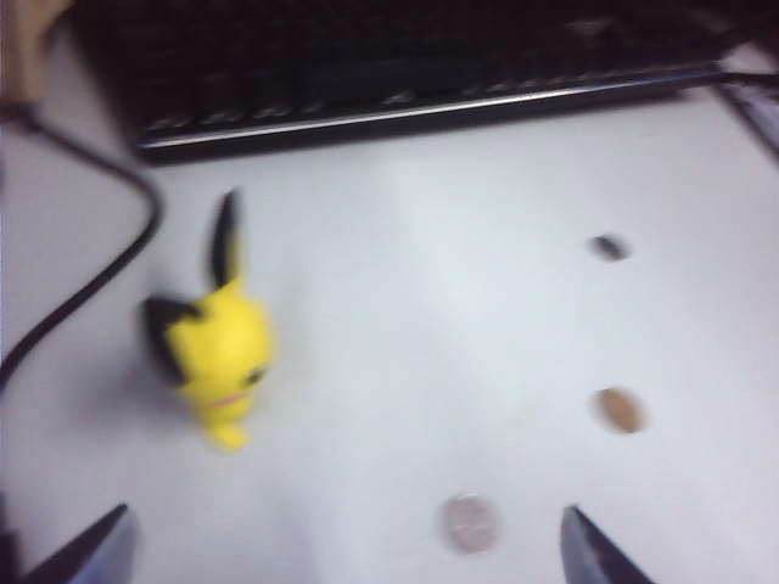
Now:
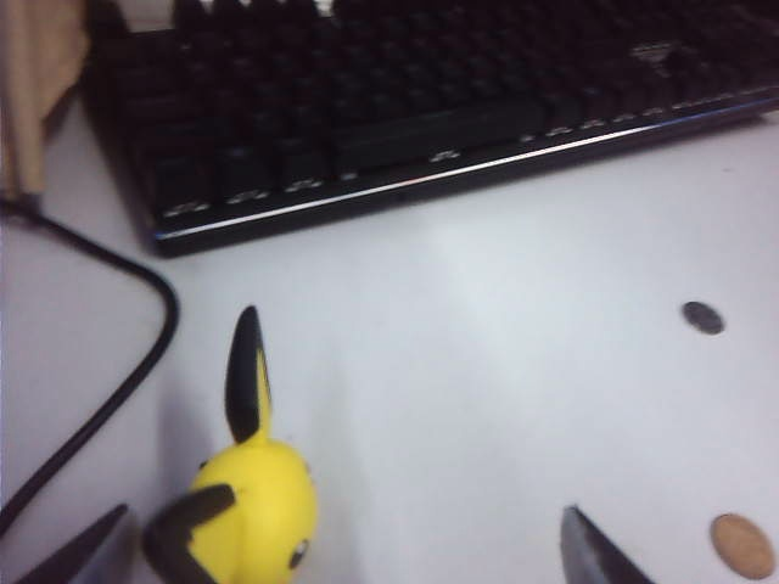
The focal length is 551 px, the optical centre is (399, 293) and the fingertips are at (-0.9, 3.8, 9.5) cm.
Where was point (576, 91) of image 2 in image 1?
[516, 54]
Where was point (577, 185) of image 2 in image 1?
[514, 137]
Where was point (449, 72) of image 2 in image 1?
[404, 27]
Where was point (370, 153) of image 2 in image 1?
[332, 89]
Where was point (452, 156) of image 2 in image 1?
[402, 100]
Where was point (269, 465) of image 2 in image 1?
[237, 304]
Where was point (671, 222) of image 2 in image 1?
[591, 173]
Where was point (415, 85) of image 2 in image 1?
[373, 36]
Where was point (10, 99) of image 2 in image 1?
[15, 10]
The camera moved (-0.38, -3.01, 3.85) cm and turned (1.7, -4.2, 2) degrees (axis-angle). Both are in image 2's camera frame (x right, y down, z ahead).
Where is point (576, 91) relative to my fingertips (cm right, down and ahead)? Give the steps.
Match in image 1: (516, 54)
Lens distortion: small
Without the rotation = (516, 54) rotated by (-1.7, 4.2, -2) degrees = (549, 64)
Parallax in x = 549 − 576 = -27 px
Pixels from centre = 549 − 399 = 150 px
Depth = (focal length × move right − pixels from centre × move ahead) ÷ parallax = (551 × (-0.38) − 150 × 3.85) ÷ (-27) = (-209.38 − 577.5) ÷ (-27) = -786.88 ÷ (-27) = 29.1 cm
Right of the camera = (x − centre x) × depth ÷ focal length = (576 − 399) × 29.1 ÷ 551 = 9.3 cm
Down from the camera = (y − centre y) × depth ÷ focal length = (91 − 293) × 29.1 ÷ 551 = -10.7 cm
Offset = (right, down, depth) − fingertips = (9.3, -10.7, 29.1) − (-0.9, 3.8, 9.5) = (10.2, -14.5, 19.6) cm
Between the fingers? no
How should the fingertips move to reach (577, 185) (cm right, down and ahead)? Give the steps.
Match in image 1: (514, 137)
Lens distortion: small
Without the rotation = (514, 137) rotated by (-1.7, 4.2, -2) degrees = (550, 147)
Parallax in y = 147 − 185 = -38 px
Pixels from centre = 147 − 293 = -146 px
Depth = (focal length × move down − pixels from centre × move ahead) ÷ parallax = (551 × (-3.01) − (-146) × 3.85) ÷ (-38) = (-1658.51 − (-562.1)) ÷ (-38) = -1096.41 ÷ (-38) = 28.9 cm
Right of the camera = (x − centre x) × depth ÷ focal length = (577 − 399) × 28.9 ÷ 551 = 9.3 cm
Down from the camera = (y − centre y) × depth ÷ focal length = (185 − 293) × 28.9 ÷ 551 = -5.7 cm
Offset = (right, down, depth) − fingertips = (9.3, -5.7, 28.9) − (-0.9, 3.8, 9.5) = (10.2, -9.5, 19.4) cm
Between the fingers? no
